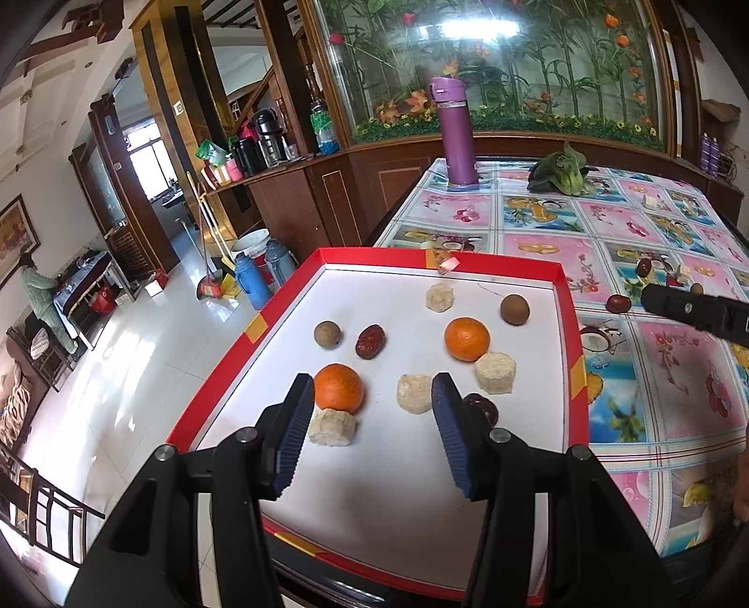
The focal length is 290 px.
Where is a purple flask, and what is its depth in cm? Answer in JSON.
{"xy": [448, 91], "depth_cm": 40.2}
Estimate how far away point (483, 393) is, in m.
0.175
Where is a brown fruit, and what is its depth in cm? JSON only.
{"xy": [370, 343], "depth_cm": 21.6}
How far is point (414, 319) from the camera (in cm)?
24.7
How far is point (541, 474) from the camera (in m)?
0.060
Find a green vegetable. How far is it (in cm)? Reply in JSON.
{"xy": [557, 171], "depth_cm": 38.5}
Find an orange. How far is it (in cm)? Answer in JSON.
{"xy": [466, 336], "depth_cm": 18.5}
